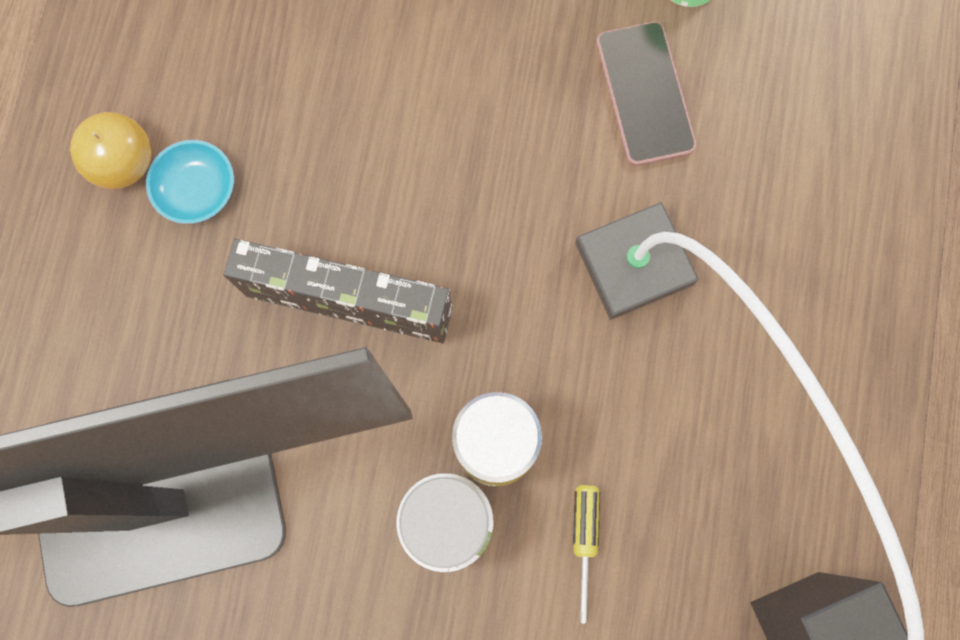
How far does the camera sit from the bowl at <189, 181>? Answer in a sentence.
The distance between the lens and the bowl at <189, 181> is 38.6 inches.

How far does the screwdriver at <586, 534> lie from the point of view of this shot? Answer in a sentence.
From the lens, the screwdriver at <586, 534> is about 35.2 inches away.

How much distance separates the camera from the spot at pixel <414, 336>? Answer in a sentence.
From the look of it, the spot at pixel <414, 336> is 37.4 inches from the camera.

